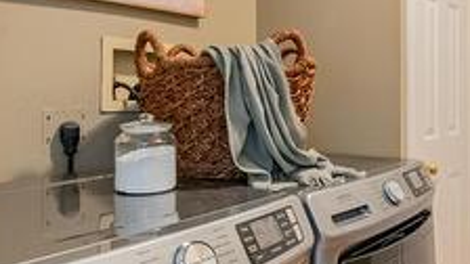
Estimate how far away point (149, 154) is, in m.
1.09
